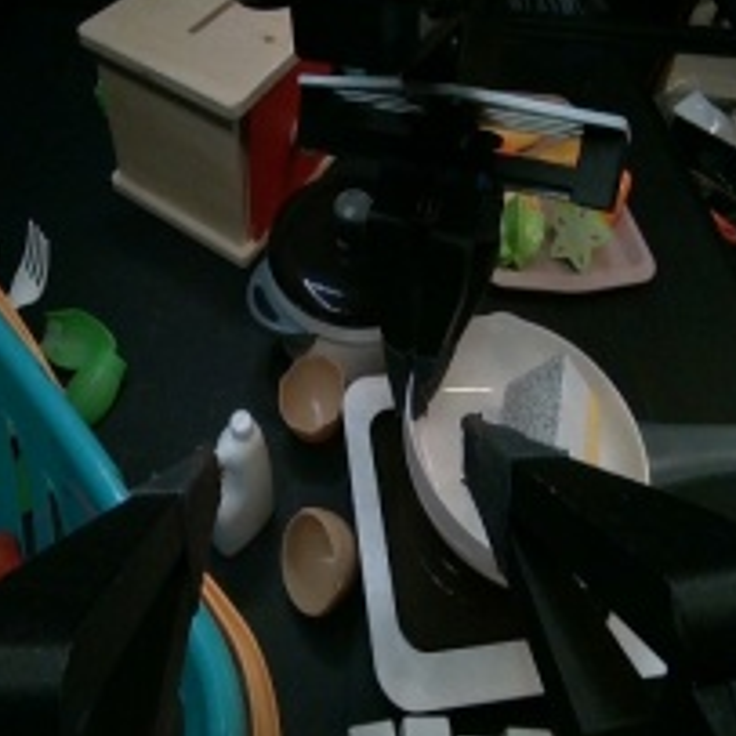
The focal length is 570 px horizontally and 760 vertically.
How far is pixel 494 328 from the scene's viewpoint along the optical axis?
37.1 centimetres

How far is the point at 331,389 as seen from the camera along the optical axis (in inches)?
15.86

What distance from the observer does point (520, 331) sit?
1.214 ft

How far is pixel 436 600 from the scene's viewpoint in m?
0.326
